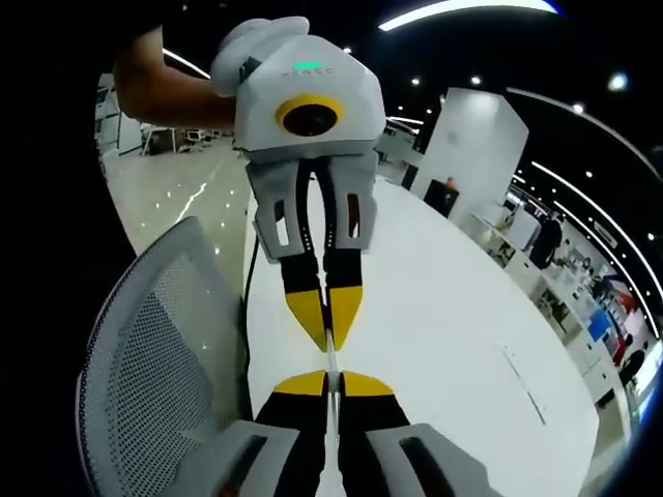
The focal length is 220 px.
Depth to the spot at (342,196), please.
12.8 centimetres
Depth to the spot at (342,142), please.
10.0 centimetres
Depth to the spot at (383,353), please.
34.1 centimetres
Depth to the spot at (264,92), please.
6.7 centimetres
